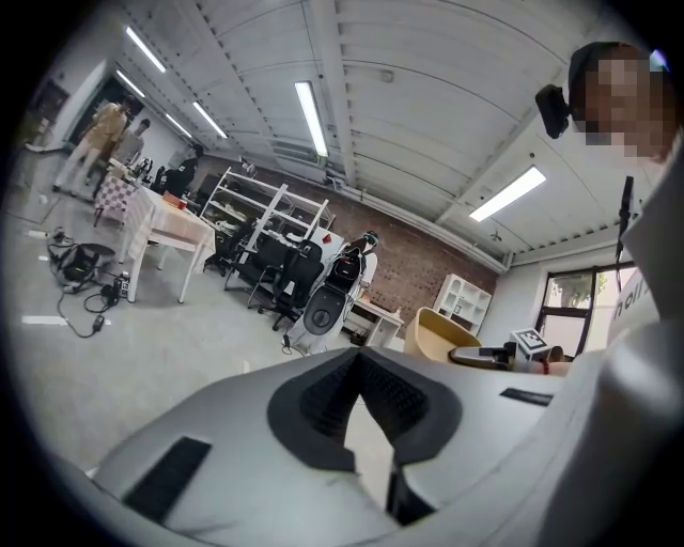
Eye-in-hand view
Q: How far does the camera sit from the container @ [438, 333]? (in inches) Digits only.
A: 11.7
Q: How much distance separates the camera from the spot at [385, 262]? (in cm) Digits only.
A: 291.5
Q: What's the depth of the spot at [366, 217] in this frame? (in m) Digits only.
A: 3.006
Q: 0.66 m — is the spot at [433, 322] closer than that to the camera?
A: yes
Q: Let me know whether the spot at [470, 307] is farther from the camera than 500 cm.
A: no
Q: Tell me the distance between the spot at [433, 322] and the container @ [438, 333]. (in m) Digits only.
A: 0.031
